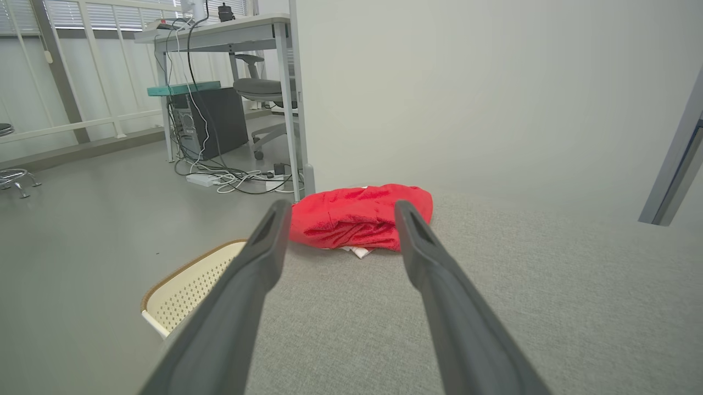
**how far away is pixel (x=599, y=181) from the camera in this shot**
2.1 feet

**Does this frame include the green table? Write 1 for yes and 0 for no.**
0

**Find the garment and give the pixel.**
(x=356, y=216)

**Please determine how far apart pixel (x=430, y=56) and pixel (x=124, y=65) are.**
8.6 feet

